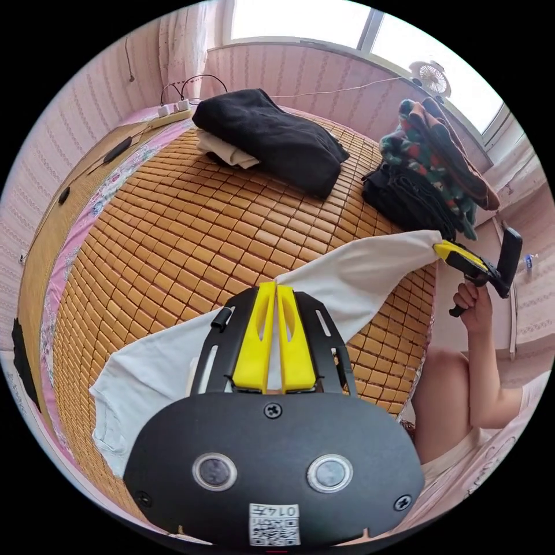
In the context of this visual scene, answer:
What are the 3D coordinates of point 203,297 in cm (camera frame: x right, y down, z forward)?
(-11.8, 2.3, 23.6)

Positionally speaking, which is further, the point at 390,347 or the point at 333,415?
the point at 390,347

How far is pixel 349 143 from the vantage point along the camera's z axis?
402 mm

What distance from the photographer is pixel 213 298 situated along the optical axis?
0.237 m

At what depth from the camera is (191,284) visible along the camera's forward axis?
239mm

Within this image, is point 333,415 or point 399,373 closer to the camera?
point 333,415

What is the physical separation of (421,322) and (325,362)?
1.120 ft

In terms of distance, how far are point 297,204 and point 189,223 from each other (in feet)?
0.685

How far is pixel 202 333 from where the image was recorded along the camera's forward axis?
216 millimetres

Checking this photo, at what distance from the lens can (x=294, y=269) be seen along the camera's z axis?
259 millimetres

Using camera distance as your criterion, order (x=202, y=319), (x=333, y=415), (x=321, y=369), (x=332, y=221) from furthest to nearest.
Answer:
1. (x=332, y=221)
2. (x=202, y=319)
3. (x=321, y=369)
4. (x=333, y=415)

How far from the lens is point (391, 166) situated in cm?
26.4

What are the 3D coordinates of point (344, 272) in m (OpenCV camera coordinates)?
(0.105, -0.016, 0.255)

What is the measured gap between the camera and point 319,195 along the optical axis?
0.992 feet

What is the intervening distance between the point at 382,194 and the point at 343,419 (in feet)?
1.338

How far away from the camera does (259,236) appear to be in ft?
0.886

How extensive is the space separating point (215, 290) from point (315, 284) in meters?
0.155

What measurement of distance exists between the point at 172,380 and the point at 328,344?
0.826 ft

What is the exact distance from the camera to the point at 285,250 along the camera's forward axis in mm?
268

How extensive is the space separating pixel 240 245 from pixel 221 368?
0.228m

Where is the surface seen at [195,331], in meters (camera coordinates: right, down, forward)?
(-0.125, 0.072, 0.215)

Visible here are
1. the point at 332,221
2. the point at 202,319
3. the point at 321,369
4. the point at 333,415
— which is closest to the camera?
the point at 333,415
